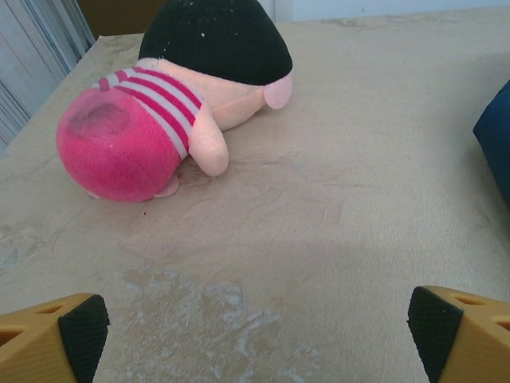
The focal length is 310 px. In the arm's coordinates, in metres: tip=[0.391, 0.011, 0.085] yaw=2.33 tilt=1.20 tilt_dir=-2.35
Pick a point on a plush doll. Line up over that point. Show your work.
Plush doll: pixel (168, 105)
Where the gripper would land: (266, 363)
Gap right in the picture ~ -0.054 m
Gap up in the picture ~ 0.128 m
Picture right, in the arm's axes = (cos(yaw), sin(yaw)) = (cos(2.33), sin(2.33)) = (-0.688, 0.725)
Picture up, in the arm's axes = (-sin(yaw), cos(yaw)) = (-0.725, -0.688)
Move = gap right * picture right + gap up * picture up = -0.054 * (-0.688, 0.725) + 0.128 * (-0.725, -0.688) = (-0.056, -0.127) m
Goal = tip + move = (0.391, 0.011) + (-0.056, -0.127) = (0.335, -0.116) m
Length of the move = sqrt((-0.056)**2 + (-0.127)**2) = 0.139 m
Lined up before the move (within 0.02 m)? 0.139 >= 0.02, so no
